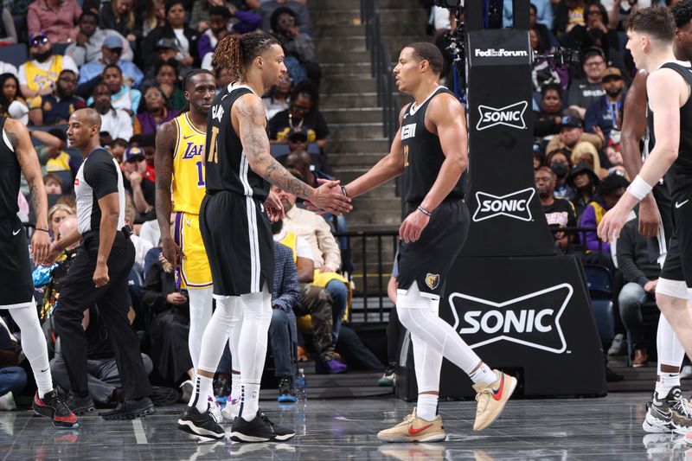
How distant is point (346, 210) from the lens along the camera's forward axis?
34.8ft

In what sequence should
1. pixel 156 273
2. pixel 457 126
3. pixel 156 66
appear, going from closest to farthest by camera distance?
1. pixel 457 126
2. pixel 156 273
3. pixel 156 66

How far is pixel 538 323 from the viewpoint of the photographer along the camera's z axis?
14.0 m

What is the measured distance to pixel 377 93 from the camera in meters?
25.8

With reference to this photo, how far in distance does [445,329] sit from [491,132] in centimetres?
342

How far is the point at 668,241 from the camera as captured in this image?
11141 mm

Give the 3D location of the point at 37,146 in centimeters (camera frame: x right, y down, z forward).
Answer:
(-323, -88, 2195)

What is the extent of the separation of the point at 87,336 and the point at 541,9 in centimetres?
1459

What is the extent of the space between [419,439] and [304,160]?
28.3 feet

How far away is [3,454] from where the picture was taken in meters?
10.2

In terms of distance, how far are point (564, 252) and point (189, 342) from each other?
6.36m

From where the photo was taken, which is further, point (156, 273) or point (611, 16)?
point (611, 16)

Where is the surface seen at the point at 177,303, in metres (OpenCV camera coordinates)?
(-1.24, 0.53, 15.37)

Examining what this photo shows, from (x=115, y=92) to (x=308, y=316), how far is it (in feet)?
26.2

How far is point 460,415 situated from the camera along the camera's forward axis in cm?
1255

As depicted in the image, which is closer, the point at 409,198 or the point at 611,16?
the point at 409,198

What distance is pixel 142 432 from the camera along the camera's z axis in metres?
11.6

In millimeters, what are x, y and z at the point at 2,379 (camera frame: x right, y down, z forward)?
(-2381, 1030, 14492)

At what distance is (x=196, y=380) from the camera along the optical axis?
1093 cm

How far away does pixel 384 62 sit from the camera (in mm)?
25266

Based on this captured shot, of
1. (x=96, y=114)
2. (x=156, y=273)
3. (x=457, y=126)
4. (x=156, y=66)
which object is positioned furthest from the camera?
(x=156, y=66)

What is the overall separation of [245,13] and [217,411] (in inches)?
607

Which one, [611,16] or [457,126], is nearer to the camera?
[457,126]
